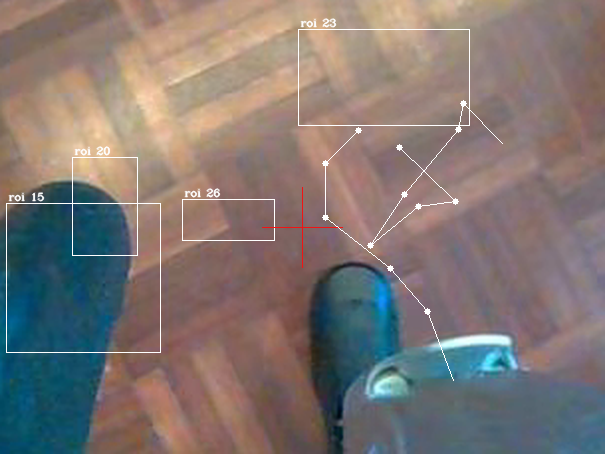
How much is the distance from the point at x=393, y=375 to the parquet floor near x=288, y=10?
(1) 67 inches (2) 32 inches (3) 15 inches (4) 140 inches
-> 3
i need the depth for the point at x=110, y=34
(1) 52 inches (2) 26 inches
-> 2
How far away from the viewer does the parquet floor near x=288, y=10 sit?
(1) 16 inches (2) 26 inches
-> 2
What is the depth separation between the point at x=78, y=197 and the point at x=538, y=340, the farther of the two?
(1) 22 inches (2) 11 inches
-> 1
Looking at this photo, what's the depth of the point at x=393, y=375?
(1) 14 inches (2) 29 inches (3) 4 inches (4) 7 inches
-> 1
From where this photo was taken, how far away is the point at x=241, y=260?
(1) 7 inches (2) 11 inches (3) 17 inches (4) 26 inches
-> 4
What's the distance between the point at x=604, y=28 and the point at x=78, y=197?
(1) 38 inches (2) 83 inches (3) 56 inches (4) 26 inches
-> 4
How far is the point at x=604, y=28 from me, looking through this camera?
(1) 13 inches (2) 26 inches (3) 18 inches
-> 2
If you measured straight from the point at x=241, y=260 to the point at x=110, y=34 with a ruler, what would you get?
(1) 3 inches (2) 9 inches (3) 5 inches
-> 2
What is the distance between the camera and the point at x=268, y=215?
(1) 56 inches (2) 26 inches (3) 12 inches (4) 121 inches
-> 2
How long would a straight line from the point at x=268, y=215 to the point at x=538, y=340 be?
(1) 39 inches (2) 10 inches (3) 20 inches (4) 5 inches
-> 2
